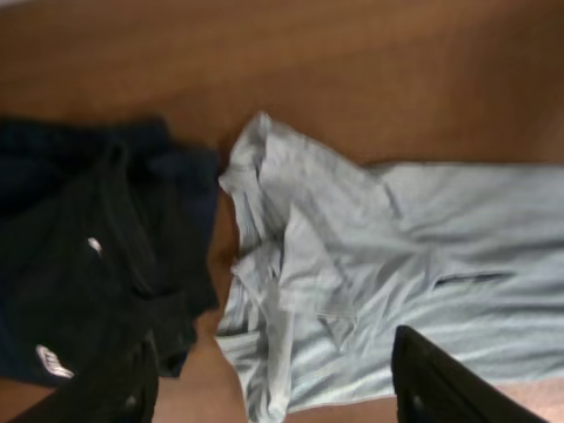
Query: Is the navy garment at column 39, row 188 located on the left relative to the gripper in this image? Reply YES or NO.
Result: YES
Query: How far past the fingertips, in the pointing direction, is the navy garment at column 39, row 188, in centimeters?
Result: Roughly 26.6 cm.
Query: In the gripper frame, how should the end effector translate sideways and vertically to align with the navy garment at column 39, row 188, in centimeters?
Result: Left by 22.9 cm, down by 6.8 cm.
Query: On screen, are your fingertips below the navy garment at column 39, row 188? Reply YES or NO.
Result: YES.
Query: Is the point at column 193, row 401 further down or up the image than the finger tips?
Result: Down.
